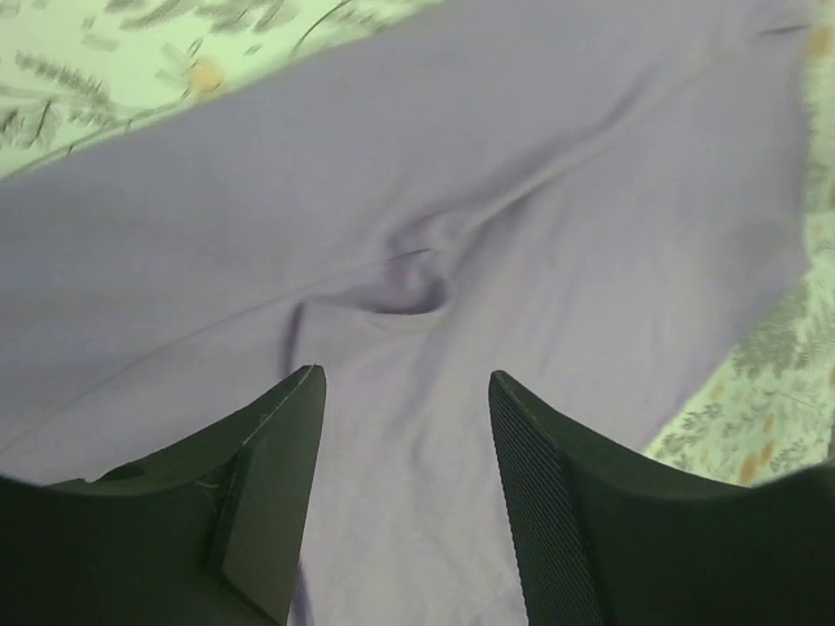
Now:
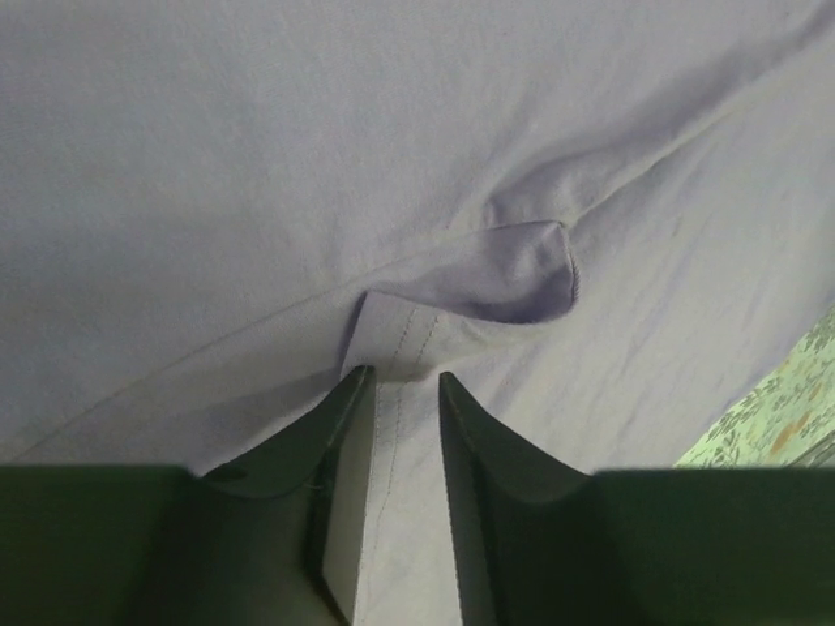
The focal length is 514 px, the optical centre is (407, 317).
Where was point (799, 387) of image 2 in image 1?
[746, 416]
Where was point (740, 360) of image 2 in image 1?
[661, 381]
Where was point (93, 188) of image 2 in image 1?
[134, 231]
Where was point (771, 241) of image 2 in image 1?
[654, 276]
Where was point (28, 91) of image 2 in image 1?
[105, 181]
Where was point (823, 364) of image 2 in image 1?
[766, 394]
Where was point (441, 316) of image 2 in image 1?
[361, 318]
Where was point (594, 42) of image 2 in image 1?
[446, 138]
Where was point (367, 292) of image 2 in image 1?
[305, 301]
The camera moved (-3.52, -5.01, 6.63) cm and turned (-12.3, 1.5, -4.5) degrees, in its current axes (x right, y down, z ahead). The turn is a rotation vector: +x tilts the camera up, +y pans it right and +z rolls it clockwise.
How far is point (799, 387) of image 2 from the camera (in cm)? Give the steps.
Same point in image 1: (746, 416)
Lens distortion: small
Corrected for the turn = (746, 416) rotated by (12.3, -1.5, 4.5) degrees = (715, 329)
Parallax in x = 715 - 799 = -84 px
Pixels from centre = 715 - 407 = 308 px
Depth = (focal length · move right - pixels from centre · move ahead) / parallax = (514 · (-3.52) - 308 · 6.63) / (-84) = (-1809.28 - 2042.04) / (-84) = -3851.32 / (-84) = 45.8 cm
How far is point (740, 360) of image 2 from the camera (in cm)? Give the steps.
Same point in image 1: (661, 381)
Lens distortion: small
Corrected for the turn = (661, 381) rotated by (12.3, -1.5, 4.5) degrees = (641, 289)
Parallax in x = 641 - 740 = -99 px
Pixels from centre = 641 - 407 = 234 px
Depth = (focal length · move right - pixels from centre · move ahead) / parallax = (514 · (-3.52) - 234 · 6.63) / (-99) = (-1809.28 - 1551.42) / (-99) = -3360.7 / (-99) = 33.9 cm
